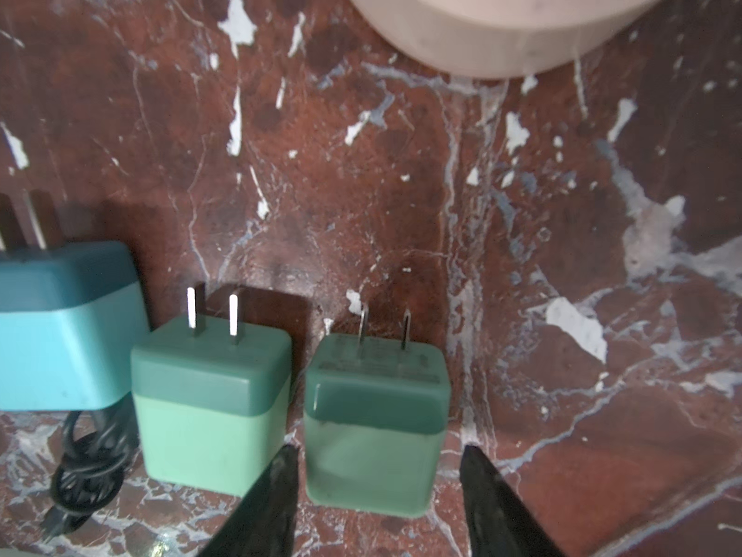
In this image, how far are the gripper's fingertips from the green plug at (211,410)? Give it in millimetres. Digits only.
49

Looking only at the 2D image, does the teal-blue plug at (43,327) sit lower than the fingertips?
no

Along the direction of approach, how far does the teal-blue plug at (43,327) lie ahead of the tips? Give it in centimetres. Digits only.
1.1

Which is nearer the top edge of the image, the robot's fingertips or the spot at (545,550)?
the robot's fingertips

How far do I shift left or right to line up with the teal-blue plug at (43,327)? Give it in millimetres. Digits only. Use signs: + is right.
-90

